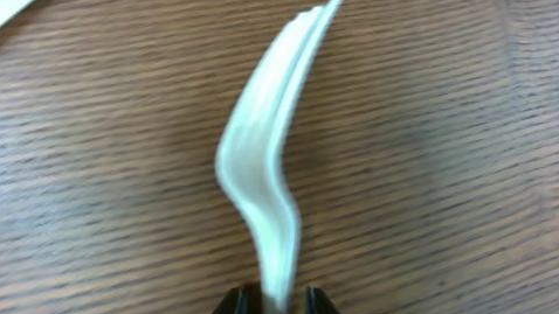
Find the distance between point 426,116 and the camera. No need to be exact.
Answer: Around 0.11 meters.
From the camera, how far is point 329,209? No need to be exact.
Answer: Estimated at 0.11 meters.
What's the depth of point 333,91 in this frame? No need to be exact.
Answer: Roughly 0.11 meters.
